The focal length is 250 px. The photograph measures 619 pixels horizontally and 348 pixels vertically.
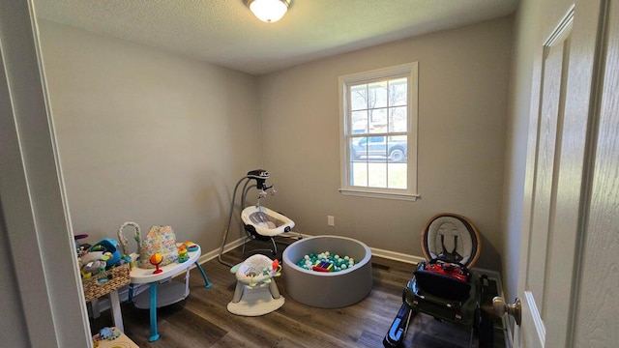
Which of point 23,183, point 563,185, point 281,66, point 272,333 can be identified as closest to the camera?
point 23,183

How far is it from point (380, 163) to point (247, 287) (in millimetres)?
1956

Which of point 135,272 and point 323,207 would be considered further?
point 323,207

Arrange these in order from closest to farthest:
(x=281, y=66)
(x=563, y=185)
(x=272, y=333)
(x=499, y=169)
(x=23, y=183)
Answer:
(x=23, y=183), (x=563, y=185), (x=272, y=333), (x=499, y=169), (x=281, y=66)

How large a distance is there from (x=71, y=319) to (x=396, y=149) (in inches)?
112

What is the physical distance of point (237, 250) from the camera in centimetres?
335

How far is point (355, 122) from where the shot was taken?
10.1 ft

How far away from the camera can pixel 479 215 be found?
8.04ft

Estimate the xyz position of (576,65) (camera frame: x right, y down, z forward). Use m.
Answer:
(0.48, -0.20, 0.45)

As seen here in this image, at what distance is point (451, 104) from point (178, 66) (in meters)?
2.89

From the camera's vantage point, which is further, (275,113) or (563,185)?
(275,113)

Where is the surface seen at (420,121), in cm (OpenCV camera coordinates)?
(117, -56, 264)

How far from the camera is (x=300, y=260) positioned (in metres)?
2.74

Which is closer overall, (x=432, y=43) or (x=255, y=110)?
(x=432, y=43)

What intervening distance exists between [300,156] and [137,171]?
1874mm

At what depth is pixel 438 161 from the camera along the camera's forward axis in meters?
2.60

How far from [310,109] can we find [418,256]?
2.19m

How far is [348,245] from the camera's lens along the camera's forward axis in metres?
2.79

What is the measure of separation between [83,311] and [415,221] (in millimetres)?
2815

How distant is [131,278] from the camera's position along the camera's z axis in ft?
6.15

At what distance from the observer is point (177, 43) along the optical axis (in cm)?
247

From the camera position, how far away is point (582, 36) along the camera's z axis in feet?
1.39

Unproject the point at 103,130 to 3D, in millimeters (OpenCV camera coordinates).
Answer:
(-1818, -389, 2213)
